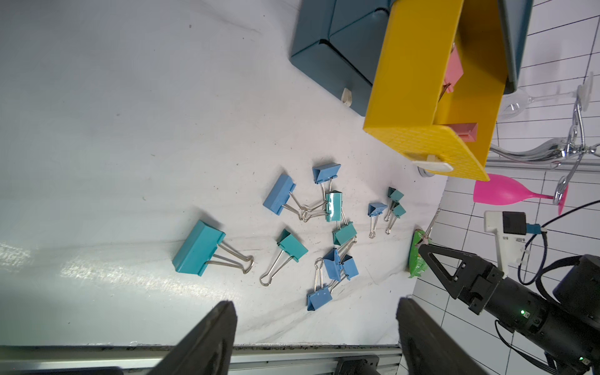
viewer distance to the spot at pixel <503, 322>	27.5 centimetres
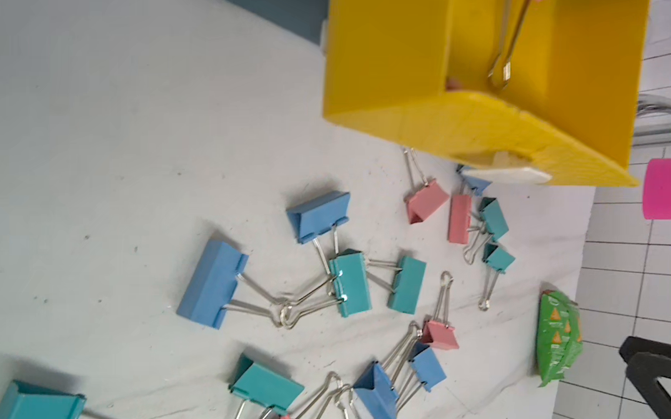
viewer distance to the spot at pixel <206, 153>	29.5 centimetres
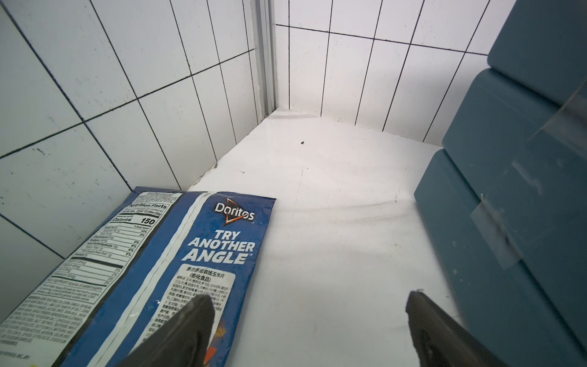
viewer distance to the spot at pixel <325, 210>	25.6 centimetres
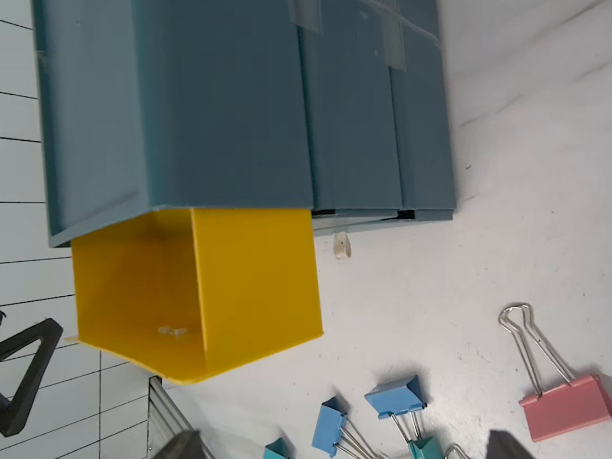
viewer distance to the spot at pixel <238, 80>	15.3 centimetres
